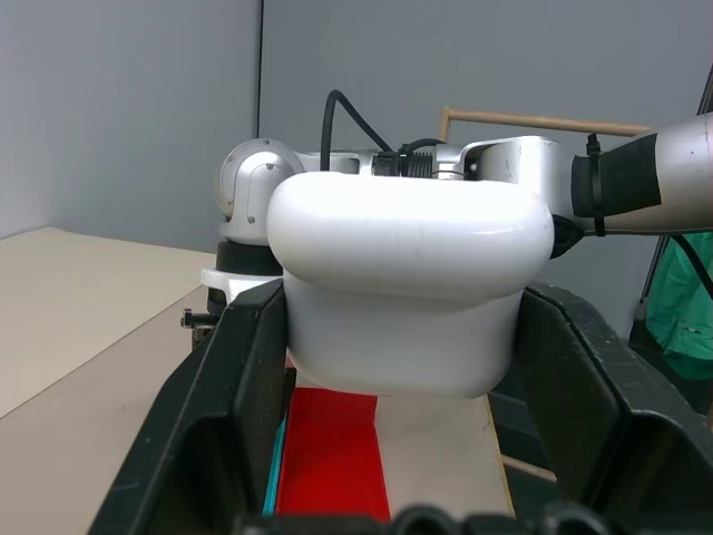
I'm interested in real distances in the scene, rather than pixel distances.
1. Kindly provide the distance between the point at x=565, y=470 and the point at x=341, y=328. No need to be exact.
5 centimetres
2. Check whether the distance from the camera to the point at x=531, y=258 is below 3.3 centimetres. Answer yes or no.
no
3. camera to the point at x=608, y=201 distance pls
No need to be exact.
27 centimetres
4. Roughly how far is the point at x=531, y=258 from the point at x=341, y=483 in the actual scene? No need to be exact.
26 centimetres
5. Which is closer to the camera if you compare the point at x=565, y=470 and the point at x=578, y=197?
the point at x=565, y=470
6. What's the straight distance from the point at x=578, y=197 over to the point at x=608, y=201? No need to be exact.
2 centimetres
7. Which of these is closer to the viewer: the point at x=341, y=483 or the point at x=540, y=214?
the point at x=540, y=214
